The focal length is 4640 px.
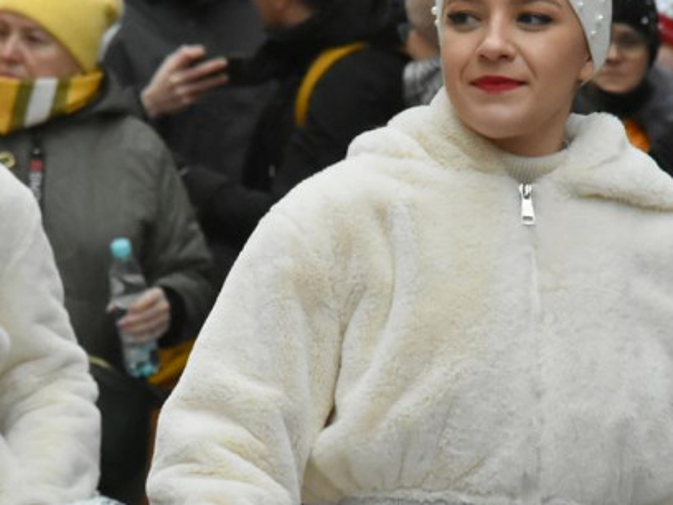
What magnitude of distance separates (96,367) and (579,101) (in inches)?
72.6

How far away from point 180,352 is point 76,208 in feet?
2.55

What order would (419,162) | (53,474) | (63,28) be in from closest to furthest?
(419,162), (53,474), (63,28)

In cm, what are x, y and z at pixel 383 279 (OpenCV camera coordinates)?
(7, 4, 652)

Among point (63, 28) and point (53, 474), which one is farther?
point (63, 28)

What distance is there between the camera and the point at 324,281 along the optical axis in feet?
21.2

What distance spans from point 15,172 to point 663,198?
5.69 meters

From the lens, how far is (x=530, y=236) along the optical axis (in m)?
6.64

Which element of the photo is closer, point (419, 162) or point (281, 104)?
point (419, 162)

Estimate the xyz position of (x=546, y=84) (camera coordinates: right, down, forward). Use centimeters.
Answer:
(30, -24, 663)

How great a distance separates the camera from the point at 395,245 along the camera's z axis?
257 inches

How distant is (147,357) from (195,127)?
1.33 m

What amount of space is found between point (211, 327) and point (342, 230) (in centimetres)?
24

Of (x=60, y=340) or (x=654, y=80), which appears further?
(x=654, y=80)

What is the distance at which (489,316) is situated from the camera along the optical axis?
21.4 feet

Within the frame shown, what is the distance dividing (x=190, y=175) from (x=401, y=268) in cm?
675

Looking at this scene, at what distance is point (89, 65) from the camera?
12.5 metres

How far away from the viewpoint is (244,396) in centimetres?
629

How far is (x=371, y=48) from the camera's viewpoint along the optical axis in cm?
1289

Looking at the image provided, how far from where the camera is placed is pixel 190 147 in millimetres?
13680

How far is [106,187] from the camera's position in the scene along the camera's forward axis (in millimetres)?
12406

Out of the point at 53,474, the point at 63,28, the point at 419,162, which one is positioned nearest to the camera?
the point at 419,162

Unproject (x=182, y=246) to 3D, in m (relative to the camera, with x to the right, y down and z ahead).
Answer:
(-0.42, -0.02, 12.54)
